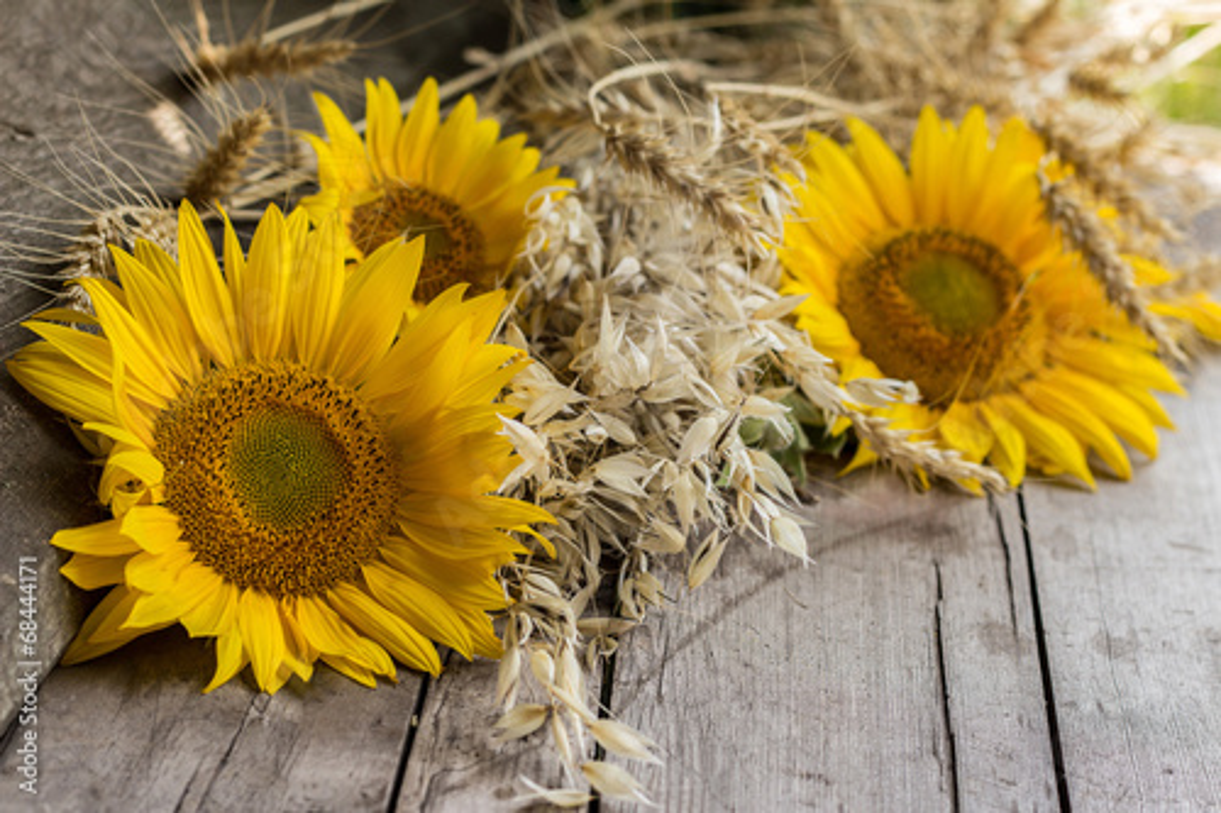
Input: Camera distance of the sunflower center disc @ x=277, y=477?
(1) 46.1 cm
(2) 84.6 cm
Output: 1
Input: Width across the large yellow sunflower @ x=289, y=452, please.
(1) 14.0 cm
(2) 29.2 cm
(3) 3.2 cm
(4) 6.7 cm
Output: 1
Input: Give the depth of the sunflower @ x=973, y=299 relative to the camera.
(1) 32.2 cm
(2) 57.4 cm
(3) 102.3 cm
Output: 2
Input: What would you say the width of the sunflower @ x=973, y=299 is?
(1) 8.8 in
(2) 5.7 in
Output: 2
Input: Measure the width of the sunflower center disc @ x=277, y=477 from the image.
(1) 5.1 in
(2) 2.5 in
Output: 2
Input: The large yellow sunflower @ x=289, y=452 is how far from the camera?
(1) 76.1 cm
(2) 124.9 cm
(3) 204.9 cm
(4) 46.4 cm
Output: 4
